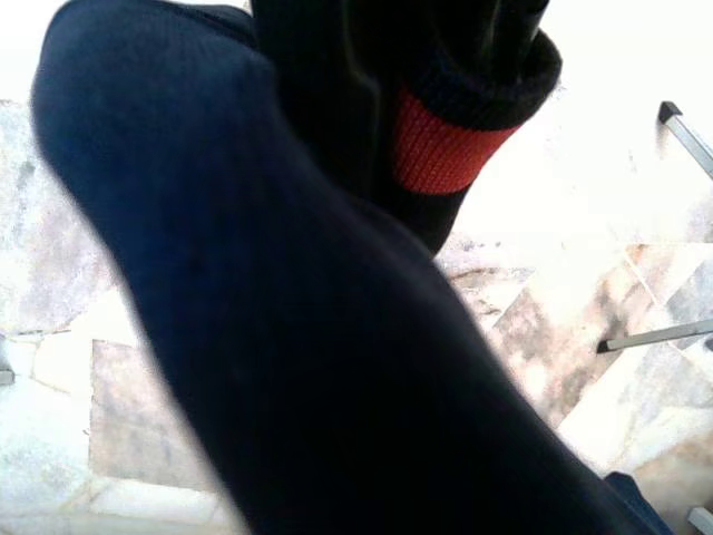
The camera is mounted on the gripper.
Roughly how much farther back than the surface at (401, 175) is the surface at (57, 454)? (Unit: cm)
62.1
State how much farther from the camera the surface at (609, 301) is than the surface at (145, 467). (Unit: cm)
15.6
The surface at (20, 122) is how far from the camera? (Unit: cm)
55.4
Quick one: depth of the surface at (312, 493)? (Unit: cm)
7.5
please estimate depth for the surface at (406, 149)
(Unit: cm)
7.2
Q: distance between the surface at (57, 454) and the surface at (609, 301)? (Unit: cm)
103.9
